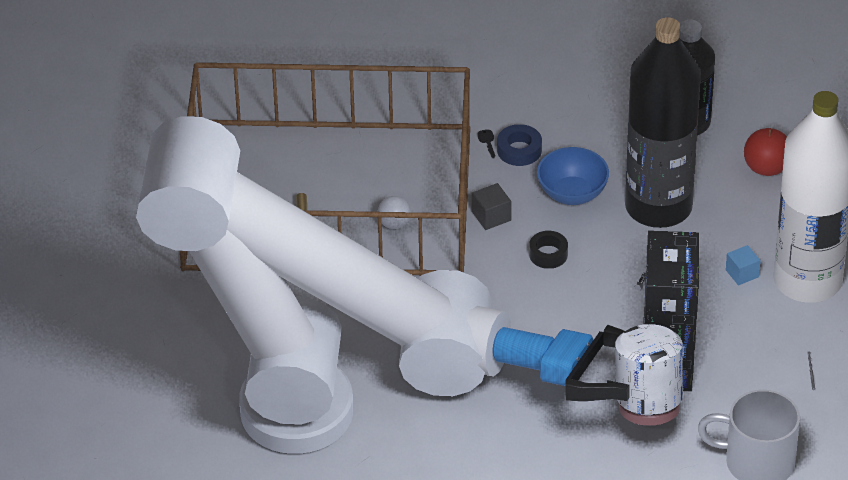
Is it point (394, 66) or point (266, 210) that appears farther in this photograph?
point (394, 66)

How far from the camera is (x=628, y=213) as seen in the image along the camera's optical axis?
4332 mm

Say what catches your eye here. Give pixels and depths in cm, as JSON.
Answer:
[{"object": "bowl", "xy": [573, 175], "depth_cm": 437.6}, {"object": "key", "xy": [487, 139], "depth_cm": 442.7}]

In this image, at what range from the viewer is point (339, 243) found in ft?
12.903

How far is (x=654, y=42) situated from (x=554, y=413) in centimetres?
47.6

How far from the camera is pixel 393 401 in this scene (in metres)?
4.112

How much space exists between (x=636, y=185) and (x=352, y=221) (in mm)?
371

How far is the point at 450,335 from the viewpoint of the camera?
4022 mm

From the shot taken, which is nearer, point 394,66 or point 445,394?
point 445,394

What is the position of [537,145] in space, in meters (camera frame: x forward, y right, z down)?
(4.396, 0.149, -0.124)

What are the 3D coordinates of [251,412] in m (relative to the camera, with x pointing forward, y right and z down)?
(4.056, -0.209, 0.209)

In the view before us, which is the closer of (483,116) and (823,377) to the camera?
(823,377)

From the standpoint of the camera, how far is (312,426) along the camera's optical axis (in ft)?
13.252

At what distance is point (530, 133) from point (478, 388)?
0.438m

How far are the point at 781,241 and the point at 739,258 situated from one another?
75 mm

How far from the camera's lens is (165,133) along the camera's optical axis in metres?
3.824

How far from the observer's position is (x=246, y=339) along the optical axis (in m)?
3.964

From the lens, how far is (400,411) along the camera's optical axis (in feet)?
13.453
